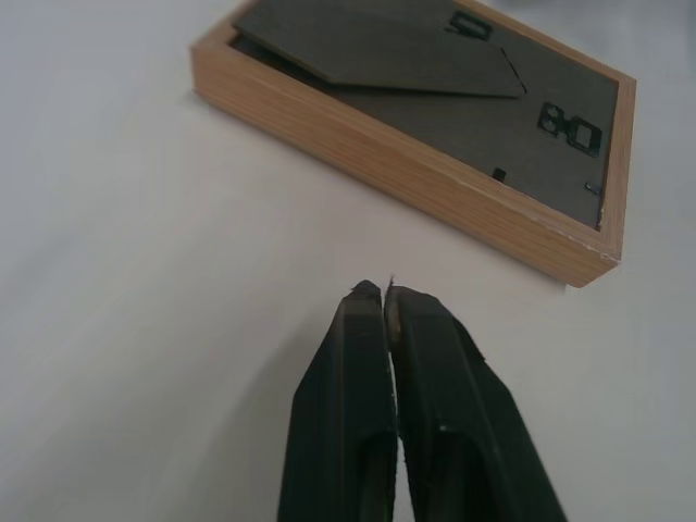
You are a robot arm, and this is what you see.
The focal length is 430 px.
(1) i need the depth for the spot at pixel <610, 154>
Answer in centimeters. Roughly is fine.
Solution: 18 cm
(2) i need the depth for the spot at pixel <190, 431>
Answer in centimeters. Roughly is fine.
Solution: 12 cm
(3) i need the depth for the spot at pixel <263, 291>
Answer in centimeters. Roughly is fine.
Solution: 14 cm
